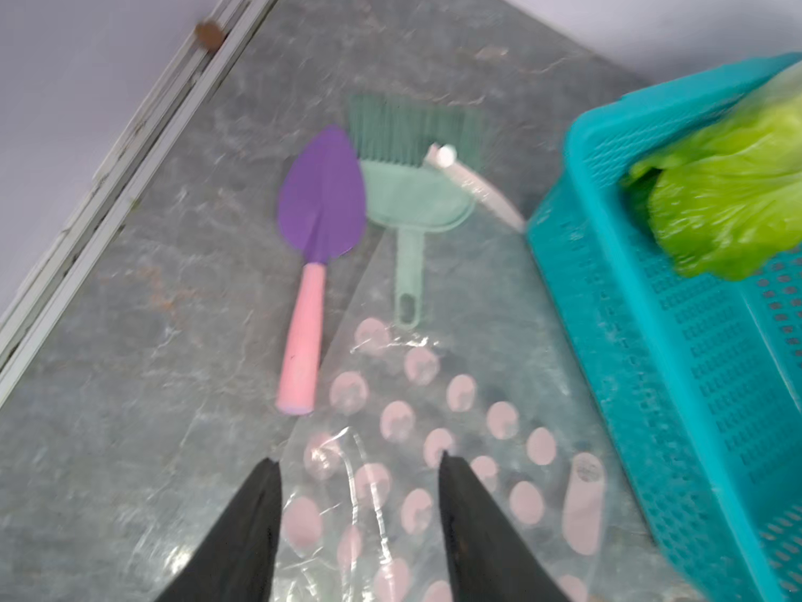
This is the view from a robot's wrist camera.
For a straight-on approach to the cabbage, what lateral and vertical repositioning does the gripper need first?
To face the cabbage head-on, the hand should translate 28.7 cm right and 2.7 cm up.

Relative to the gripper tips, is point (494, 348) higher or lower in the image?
In the image, point (494, 348) appears higher than the gripper tips.

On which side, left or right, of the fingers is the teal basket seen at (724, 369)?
With the gripper as reference, the teal basket sits to the right.

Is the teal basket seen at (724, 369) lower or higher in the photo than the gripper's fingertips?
In the photo, the teal basket seen at (724, 369) appears higher than the gripper's fingertips.

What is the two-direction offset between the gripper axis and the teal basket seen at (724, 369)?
To line the gripper up with the teal basket seen at (724, 369) in its own frame, it should move 33.9 cm right and 13.0 cm down.

